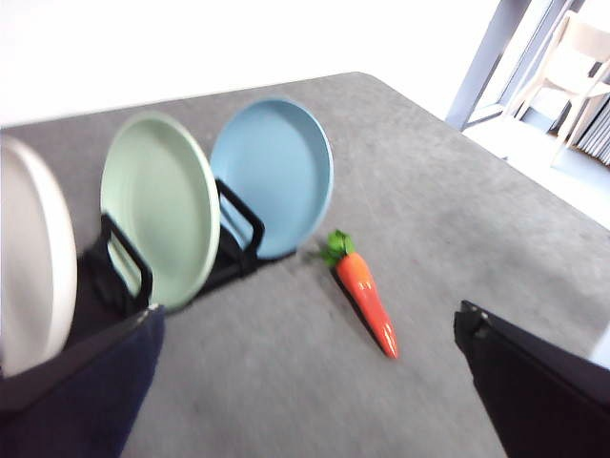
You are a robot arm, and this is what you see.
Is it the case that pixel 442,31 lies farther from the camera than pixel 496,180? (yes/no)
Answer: yes
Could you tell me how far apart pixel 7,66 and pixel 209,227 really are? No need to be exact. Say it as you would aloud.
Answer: forty-four centimetres
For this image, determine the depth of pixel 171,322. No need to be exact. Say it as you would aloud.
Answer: forty-eight centimetres
